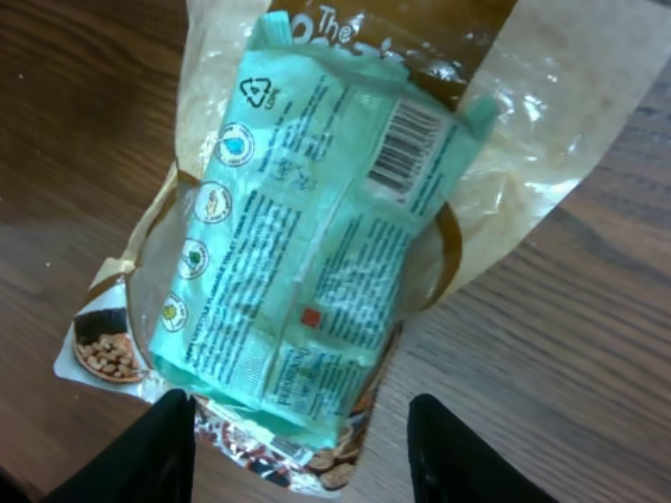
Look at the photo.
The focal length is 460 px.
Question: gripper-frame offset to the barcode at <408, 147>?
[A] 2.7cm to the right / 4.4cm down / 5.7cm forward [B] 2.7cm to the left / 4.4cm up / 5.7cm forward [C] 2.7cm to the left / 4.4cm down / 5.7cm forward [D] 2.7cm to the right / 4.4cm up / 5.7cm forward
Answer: [D]

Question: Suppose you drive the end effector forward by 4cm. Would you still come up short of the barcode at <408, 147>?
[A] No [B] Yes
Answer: [B]

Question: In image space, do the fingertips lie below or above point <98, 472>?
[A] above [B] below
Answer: [A]

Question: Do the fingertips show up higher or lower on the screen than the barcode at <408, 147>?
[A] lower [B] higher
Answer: [A]

